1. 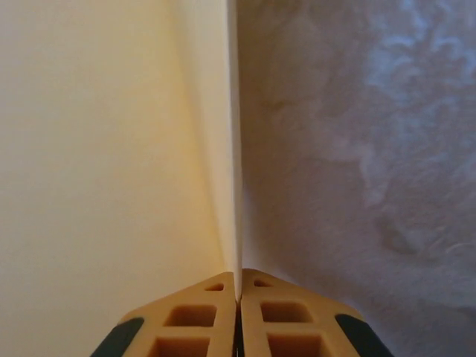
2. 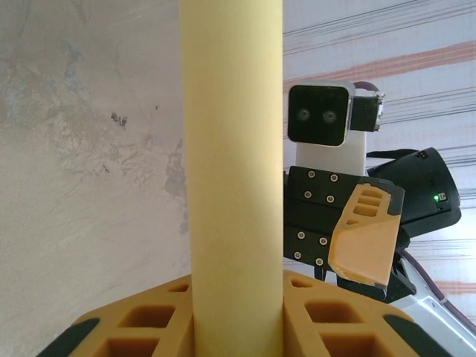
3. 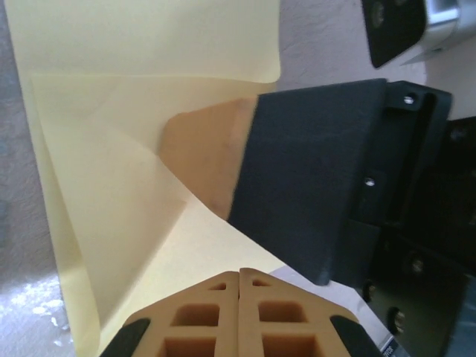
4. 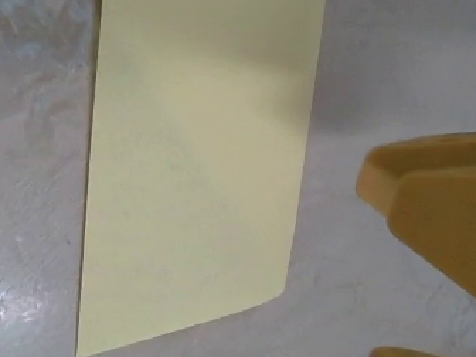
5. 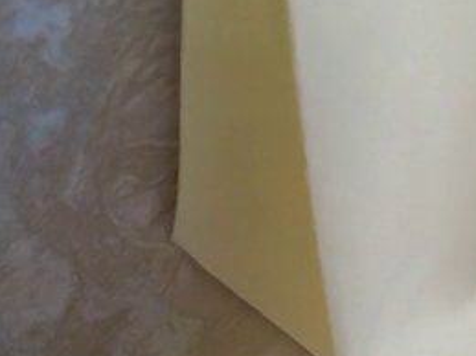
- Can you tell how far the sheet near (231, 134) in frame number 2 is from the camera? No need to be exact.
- Close to 6 cm.
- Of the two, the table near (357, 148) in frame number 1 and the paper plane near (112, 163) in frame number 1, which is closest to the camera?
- Closer: the table
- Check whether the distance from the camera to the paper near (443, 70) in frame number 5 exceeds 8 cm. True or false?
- True
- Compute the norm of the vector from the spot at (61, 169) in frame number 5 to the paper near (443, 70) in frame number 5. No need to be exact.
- roughly 6 cm
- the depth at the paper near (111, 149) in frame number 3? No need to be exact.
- 10 cm, roughly.
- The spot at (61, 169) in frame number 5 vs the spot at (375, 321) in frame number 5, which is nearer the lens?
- The spot at (61, 169) in frame number 5, by the look of it.
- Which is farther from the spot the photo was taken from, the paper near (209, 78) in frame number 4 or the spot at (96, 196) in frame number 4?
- I think the paper near (209, 78) in frame number 4.
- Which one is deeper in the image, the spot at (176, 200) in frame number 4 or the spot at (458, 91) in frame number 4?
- The spot at (458, 91) in frame number 4 is deeper.
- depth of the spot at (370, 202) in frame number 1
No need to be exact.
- Estimated at 7 cm.
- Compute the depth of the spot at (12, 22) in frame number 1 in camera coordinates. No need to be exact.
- 11 cm.
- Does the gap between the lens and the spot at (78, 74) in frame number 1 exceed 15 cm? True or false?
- False
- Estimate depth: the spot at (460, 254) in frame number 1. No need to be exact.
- Estimated at 6 cm.
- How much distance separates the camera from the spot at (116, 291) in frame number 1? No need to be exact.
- Depth: 11 cm.
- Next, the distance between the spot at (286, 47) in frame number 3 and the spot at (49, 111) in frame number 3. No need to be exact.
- Approximately 10 cm.
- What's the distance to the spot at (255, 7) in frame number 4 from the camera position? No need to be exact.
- Somewhere near 18 cm.
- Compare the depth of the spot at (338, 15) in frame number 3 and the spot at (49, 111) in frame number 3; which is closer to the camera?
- The spot at (49, 111) in frame number 3, I think.
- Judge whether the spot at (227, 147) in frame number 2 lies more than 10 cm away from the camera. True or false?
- False
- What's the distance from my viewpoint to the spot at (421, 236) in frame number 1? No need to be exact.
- About 6 cm from the camera.
